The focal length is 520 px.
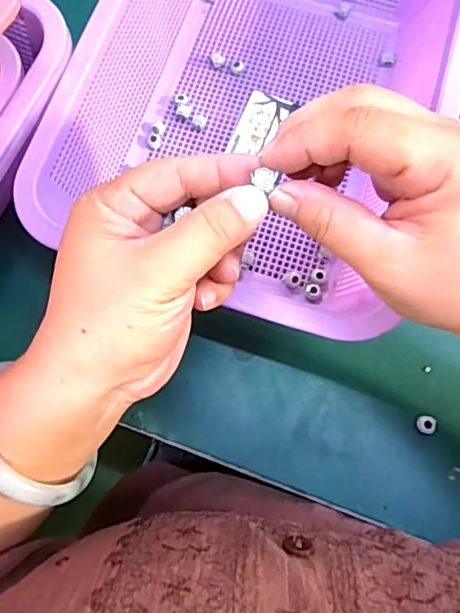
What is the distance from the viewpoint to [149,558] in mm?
203

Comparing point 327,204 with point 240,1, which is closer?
point 327,204

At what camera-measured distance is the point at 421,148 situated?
17.0cm

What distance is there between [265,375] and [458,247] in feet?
0.59

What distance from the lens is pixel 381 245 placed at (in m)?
0.19

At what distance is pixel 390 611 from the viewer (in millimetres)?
192

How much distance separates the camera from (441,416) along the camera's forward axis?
0.34 metres

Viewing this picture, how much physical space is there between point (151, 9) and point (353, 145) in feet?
0.80

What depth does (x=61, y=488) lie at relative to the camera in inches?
8.71

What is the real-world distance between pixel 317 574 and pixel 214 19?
0.38 metres

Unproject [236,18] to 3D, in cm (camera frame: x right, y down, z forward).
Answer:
(0.5, -22.8, 38.8)

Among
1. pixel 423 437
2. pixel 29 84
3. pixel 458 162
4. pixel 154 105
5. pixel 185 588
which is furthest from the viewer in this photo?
pixel 154 105

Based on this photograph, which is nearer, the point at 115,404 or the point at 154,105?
the point at 115,404

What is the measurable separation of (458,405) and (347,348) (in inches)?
2.97

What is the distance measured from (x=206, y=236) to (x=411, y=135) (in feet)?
0.26

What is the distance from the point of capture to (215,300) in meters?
0.22

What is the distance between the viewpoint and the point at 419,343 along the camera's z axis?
34.1cm

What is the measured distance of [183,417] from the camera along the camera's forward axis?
332 mm

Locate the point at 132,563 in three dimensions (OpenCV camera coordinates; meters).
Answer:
(-0.036, 0.095, 0.201)

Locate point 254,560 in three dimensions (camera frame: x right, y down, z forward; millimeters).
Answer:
(9, 95, 205)

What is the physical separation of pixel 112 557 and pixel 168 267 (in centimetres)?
11.3

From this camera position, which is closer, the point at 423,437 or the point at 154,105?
the point at 423,437

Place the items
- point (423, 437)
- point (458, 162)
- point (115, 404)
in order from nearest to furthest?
point (458, 162)
point (115, 404)
point (423, 437)
